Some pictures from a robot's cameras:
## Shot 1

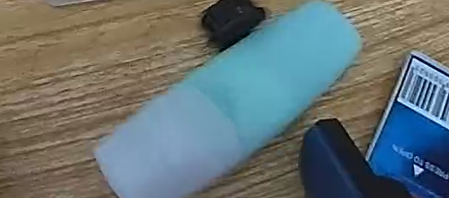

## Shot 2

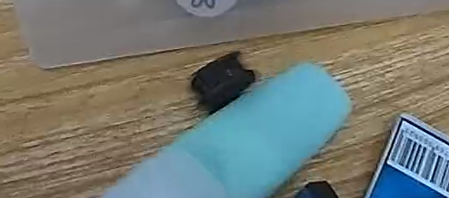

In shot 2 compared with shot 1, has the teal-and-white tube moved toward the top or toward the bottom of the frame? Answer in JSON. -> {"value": "toward the bottom"}
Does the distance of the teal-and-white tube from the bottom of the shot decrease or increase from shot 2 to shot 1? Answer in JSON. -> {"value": "increase"}
